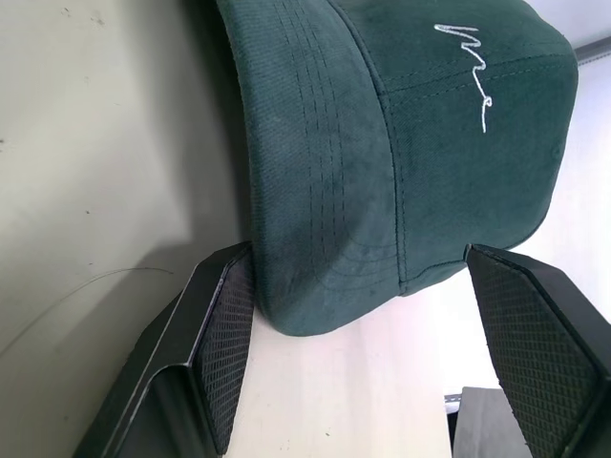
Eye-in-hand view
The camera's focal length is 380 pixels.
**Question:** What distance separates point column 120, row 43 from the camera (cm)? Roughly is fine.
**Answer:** Roughly 9 cm from the viewpoint.

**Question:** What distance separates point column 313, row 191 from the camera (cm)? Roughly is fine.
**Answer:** Roughly 10 cm from the viewpoint.

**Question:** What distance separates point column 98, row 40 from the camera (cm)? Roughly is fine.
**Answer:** Roughly 8 cm from the viewpoint.

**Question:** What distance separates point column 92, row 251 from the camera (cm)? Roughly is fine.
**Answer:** Roughly 7 cm from the viewpoint.

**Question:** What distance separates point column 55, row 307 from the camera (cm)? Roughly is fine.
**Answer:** Roughly 7 cm from the viewpoint.

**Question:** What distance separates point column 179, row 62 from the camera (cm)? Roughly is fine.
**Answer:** Roughly 10 cm from the viewpoint.

